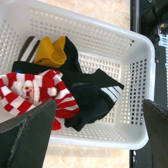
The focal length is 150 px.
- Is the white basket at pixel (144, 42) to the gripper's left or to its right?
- Right.
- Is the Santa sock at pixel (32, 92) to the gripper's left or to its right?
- Left.
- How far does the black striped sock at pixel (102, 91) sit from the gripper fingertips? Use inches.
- The fingertips are 8.4 in from the black striped sock at pixel (102, 91).
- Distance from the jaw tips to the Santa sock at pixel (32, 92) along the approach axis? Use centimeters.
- That'd be 9.4 cm.
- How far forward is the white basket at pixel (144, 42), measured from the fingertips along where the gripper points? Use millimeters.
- 237 mm ahead.
